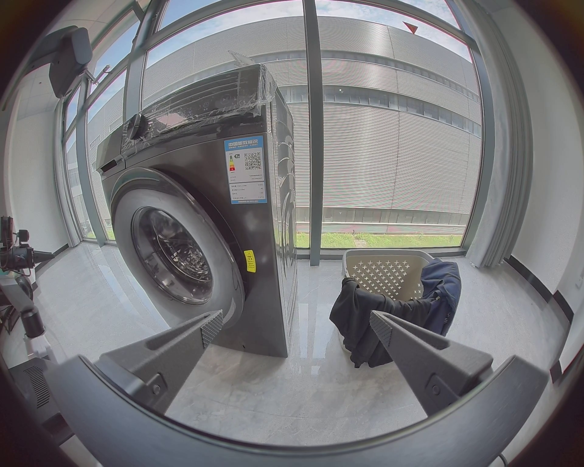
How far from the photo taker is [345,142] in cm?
88.1

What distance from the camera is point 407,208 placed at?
1.020 metres

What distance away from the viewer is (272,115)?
8.87 inches

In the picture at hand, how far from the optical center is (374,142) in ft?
2.821

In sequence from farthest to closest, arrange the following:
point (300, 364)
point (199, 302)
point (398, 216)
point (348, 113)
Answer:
point (398, 216)
point (348, 113)
point (300, 364)
point (199, 302)

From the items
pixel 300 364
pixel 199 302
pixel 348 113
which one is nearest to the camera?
pixel 199 302

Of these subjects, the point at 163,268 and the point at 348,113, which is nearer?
the point at 163,268

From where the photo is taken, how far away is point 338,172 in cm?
96.9

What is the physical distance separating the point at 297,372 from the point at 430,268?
2.032 ft

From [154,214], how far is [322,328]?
2.510ft

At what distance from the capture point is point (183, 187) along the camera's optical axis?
22.6 cm

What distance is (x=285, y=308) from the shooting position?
42.2 centimetres

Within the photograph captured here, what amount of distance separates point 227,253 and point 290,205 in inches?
10.37

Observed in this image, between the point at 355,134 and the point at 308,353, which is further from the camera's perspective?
the point at 355,134

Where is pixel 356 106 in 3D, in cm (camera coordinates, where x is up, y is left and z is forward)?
(78.4, -39.7, 77.4)

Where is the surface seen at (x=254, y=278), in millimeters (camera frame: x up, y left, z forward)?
(-99, 84, 338)

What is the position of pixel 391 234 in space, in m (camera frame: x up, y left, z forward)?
(-0.010, -0.779, 1.123)

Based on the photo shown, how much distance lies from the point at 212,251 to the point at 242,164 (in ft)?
0.538

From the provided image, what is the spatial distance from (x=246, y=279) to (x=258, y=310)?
0.362ft

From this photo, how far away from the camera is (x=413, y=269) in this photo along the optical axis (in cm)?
57.5

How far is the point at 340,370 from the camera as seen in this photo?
1.526 feet

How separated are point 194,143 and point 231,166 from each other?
0.085 meters

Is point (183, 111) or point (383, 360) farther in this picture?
point (383, 360)
